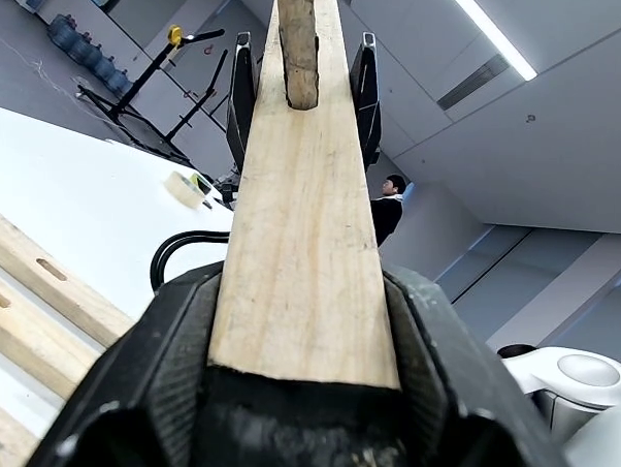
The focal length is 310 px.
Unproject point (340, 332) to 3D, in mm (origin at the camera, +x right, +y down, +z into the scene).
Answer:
(7, 23, 71)

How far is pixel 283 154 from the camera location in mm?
110

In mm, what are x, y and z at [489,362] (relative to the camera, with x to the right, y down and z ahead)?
(33, 24, 56)

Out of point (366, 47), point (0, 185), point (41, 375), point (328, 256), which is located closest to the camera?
point (328, 256)

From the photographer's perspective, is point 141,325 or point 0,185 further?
point 0,185

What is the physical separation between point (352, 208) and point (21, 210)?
449 mm

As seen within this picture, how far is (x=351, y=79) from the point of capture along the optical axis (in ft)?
0.475

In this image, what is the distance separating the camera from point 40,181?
1.475 ft

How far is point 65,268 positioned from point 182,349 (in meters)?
0.352

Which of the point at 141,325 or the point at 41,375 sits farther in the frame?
the point at 41,375

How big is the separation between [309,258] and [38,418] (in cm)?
26.3

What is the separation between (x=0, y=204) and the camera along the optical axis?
352 mm

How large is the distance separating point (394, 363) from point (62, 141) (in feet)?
2.465

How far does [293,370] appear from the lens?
0.215ft

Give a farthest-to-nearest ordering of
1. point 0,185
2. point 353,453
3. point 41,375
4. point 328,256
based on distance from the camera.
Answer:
1. point 0,185
2. point 41,375
3. point 328,256
4. point 353,453

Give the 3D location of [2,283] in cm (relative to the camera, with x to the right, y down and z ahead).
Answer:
(-25.2, 4.1, 25.3)

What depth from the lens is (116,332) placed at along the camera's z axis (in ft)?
1.009

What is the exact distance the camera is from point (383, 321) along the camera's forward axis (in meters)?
0.073

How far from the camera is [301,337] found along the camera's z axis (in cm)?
7.0

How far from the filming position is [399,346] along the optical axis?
68 mm

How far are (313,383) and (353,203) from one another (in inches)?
2.16

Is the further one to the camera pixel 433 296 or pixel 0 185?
pixel 0 185
